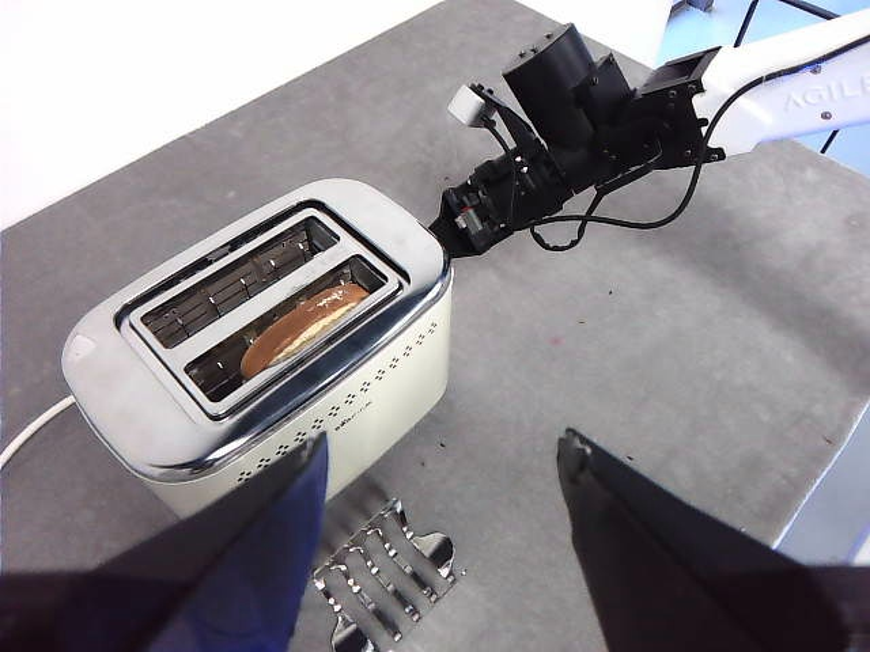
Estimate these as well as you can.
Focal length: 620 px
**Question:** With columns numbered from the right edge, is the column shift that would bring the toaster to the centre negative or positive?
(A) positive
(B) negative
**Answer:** (B) negative

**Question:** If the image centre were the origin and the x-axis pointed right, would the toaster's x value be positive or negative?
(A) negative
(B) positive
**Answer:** (A) negative

